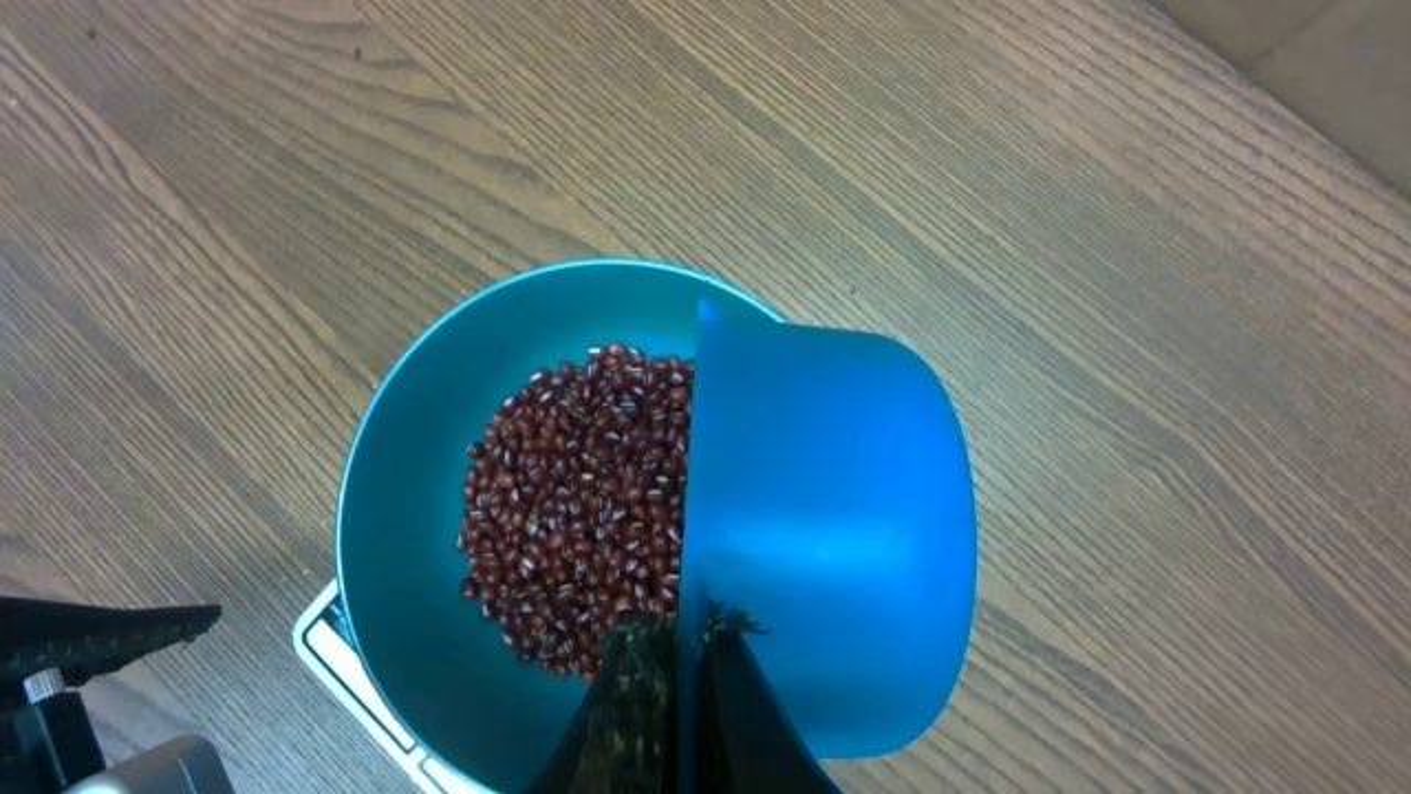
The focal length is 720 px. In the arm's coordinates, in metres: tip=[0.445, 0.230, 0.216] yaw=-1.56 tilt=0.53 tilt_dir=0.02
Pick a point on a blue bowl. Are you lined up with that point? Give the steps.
Blue bowl: pixel (386, 530)
Where the gripper would land: (705, 525)
Offset right in the picture ≈ -0.106 m
Offset up in the picture ≈ 0.004 m
Picture right, in the arm's axes = (cos(yaw), sin(yaw)) = (cos(-1.56), sin(-1.56)) = (0.011, -1.000)
Picture up, in the arm's axes = (-sin(yaw), cos(yaw)) = (1.000, 0.011)
Move = offset right × picture right + offset up × picture up = -0.106 × (0.011, -1.000) + 0.004 × (1.000, 0.011) = (0.003, 0.106) m
New position = tip + move = (0.445, 0.230) + (0.003, 0.106) = (0.448, 0.336) m
Distance to move = √(0.003² + 0.106²) = 0.106 m
Lined up (within 0.02 m)? 0.106 ≥ 0.02, so no
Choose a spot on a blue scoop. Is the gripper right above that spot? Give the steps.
Blue scoop: pixel (827, 530)
Where the gripper would land: (705, 525)
Offset right in the picture ≈ 0.015 m
Offset up in the picture ≈ 0.018 m
Picture right, in the arm's axes = (cos(yaw), sin(yaw)) = (cos(-1.56), sin(-1.56)) = (0.011, -1.000)
Picture up, in the arm's axes = (-sin(yaw), cos(yaw)) = (1.000, 0.011)
Move = offset right × picture right + offset up × picture up = 0.015 × (0.011, -1.000) + 0.018 × (1.000, 0.011) = (0.018, -0.015) m
New position = tip + move = (0.445, 0.230) + (0.018, -0.015) = (0.463, 0.215) m
Distance to move = √(0.018² + (-0.015)²) = 0.023 m
Lined up (within 0.02 m)? 0.023 ≥ 0.02, so no
